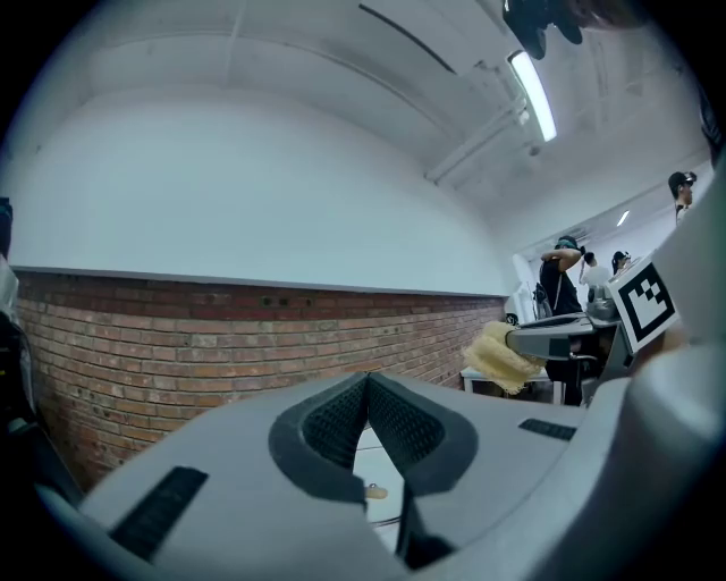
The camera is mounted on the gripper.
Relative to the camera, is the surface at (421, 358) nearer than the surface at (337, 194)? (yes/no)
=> No
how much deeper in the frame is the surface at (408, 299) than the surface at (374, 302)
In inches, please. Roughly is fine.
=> 7 inches
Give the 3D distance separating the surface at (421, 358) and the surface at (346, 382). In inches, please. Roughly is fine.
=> 45 inches
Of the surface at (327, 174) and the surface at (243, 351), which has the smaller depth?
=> The surface at (243, 351)
